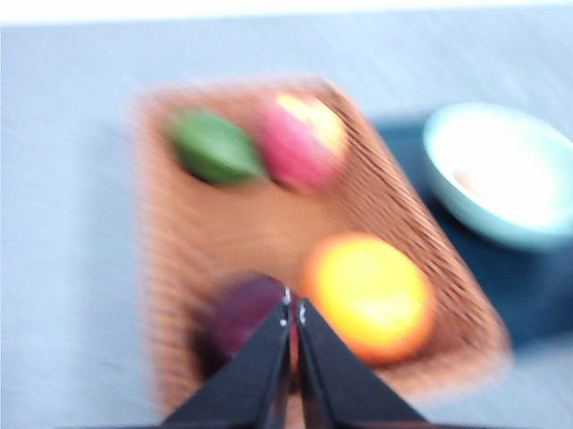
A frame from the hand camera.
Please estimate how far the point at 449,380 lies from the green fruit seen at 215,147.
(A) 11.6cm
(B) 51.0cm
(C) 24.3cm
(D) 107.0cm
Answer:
C
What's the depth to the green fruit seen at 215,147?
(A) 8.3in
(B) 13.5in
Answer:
B
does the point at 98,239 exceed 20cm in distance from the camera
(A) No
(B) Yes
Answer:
B
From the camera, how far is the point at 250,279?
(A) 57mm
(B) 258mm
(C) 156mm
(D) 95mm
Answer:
B
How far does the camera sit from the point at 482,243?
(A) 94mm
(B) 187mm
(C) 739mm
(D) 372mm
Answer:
D
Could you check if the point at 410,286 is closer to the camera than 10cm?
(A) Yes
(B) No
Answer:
B
